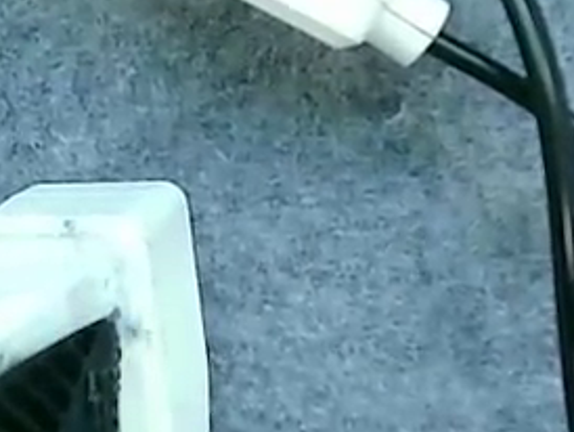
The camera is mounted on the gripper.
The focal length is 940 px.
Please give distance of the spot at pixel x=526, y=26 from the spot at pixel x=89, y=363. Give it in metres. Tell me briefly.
0.067 m or so.
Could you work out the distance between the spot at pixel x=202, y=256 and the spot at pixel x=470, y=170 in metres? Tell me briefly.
0.043 m
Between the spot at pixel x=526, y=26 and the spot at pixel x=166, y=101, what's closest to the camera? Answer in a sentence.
The spot at pixel x=526, y=26 is closest.
